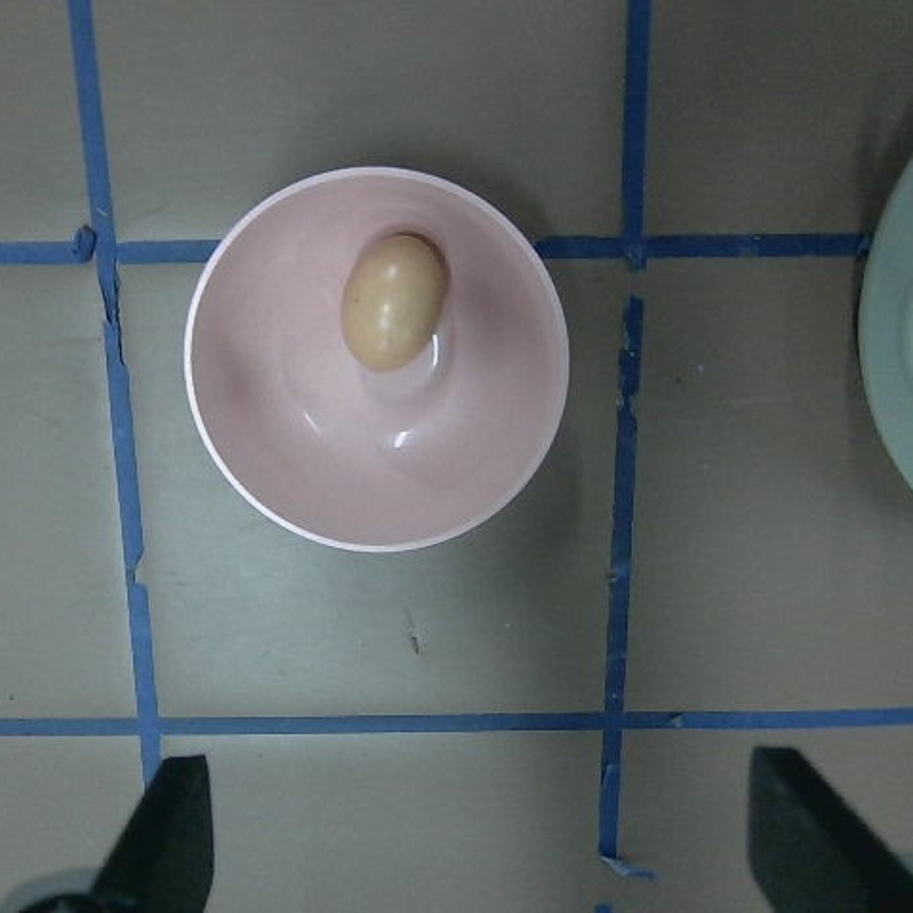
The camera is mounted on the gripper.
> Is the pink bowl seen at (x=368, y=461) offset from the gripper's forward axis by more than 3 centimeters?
Yes.
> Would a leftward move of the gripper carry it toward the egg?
Yes.
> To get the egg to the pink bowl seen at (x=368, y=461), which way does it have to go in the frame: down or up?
Down.
